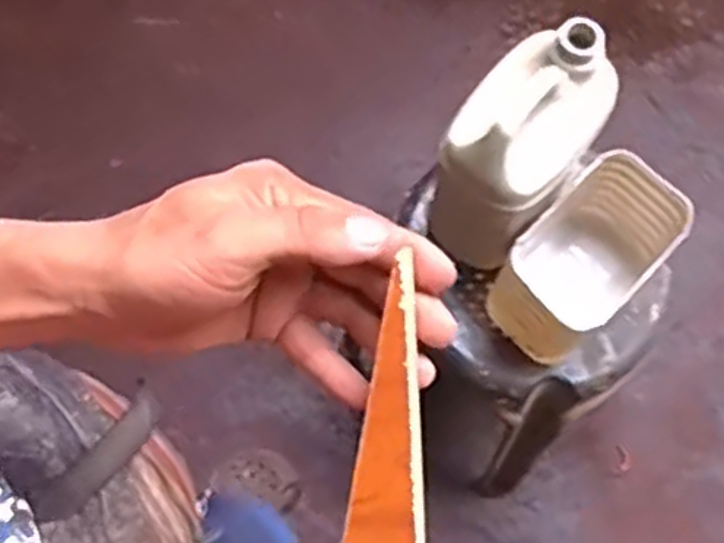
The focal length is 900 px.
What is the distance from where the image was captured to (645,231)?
3.154ft

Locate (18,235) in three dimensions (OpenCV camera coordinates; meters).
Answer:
(-0.134, -0.014, 0.351)

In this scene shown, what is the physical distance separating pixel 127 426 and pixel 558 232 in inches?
22.39

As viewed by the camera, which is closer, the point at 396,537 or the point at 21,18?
the point at 396,537

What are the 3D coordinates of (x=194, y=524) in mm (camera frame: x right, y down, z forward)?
(-112, 170, 603)

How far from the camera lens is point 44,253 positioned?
0.348 meters

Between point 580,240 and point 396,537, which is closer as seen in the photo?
point 396,537

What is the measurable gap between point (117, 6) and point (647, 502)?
47.22 inches

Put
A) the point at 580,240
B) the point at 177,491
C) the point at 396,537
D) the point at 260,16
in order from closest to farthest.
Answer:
the point at 396,537 < the point at 177,491 < the point at 580,240 < the point at 260,16

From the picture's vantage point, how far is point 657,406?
143.5 centimetres

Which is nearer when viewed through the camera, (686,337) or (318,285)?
(318,285)

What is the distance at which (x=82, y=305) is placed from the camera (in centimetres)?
35.0

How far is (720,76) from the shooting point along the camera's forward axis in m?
1.600

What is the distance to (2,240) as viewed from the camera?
0.351m

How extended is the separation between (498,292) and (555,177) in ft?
0.579

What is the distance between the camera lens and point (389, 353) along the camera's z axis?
346 millimetres

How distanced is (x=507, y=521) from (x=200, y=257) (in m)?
1.157

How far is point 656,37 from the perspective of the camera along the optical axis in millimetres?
1601

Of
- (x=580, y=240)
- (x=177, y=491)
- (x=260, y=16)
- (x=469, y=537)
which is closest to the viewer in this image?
(x=177, y=491)

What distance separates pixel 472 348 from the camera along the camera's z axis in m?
0.969

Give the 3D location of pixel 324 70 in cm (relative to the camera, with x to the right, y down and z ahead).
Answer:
(-6.2, -33.3, 150.5)

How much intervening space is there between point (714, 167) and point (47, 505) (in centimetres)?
132.6

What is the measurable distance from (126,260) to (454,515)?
3.803 ft
